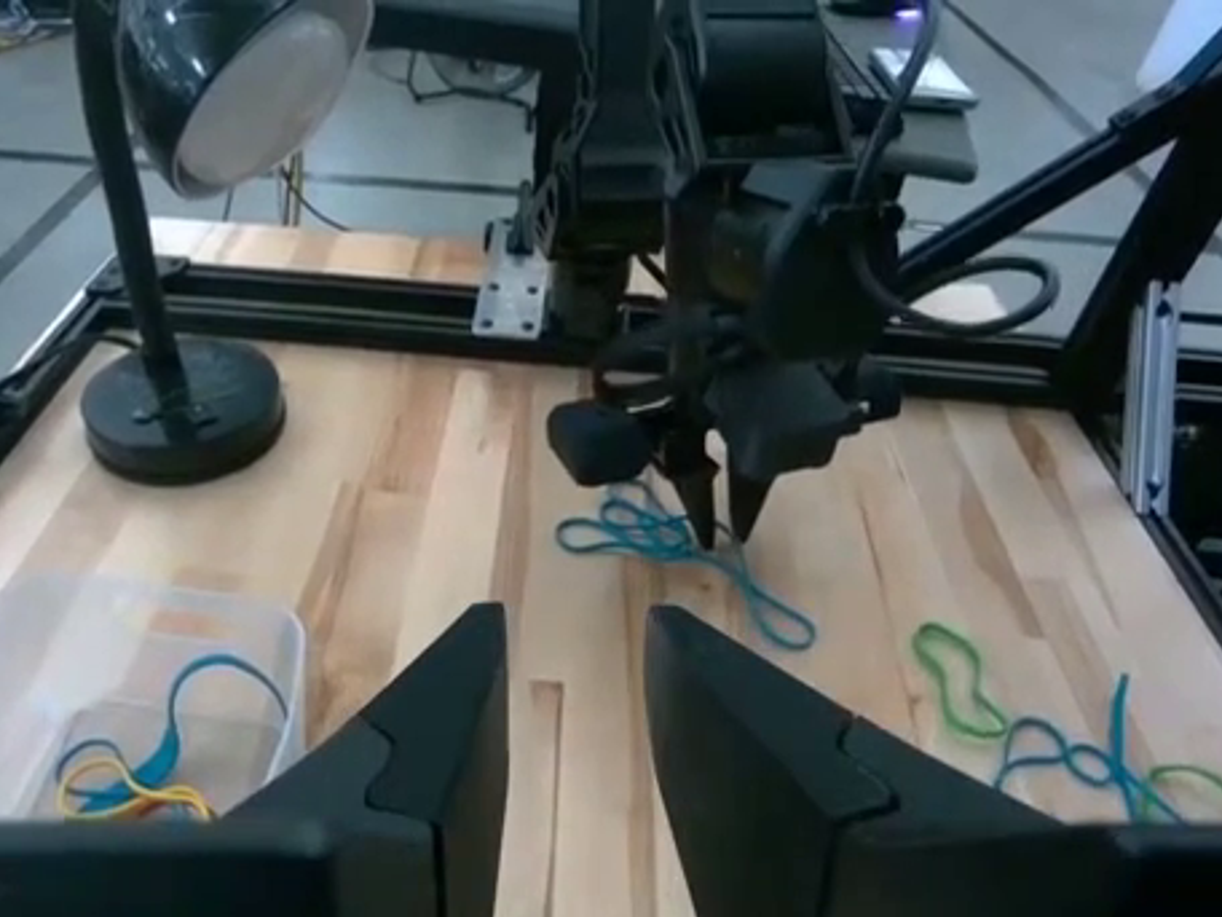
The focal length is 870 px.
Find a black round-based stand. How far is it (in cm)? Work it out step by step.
Position in the image: (167, 441)
Edges: (89, 441), (278, 384)
Size in the image = √((278 - 89)² + (441 - 384)²) = 197 px
Real size ≈ 12.1 cm
Distance from the camera = focal length · real size / size in the image = 870 · 12.1 / 197 = 53.4 cm
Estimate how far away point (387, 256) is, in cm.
74.8
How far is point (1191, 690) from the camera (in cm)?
44.9
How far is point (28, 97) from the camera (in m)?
3.24
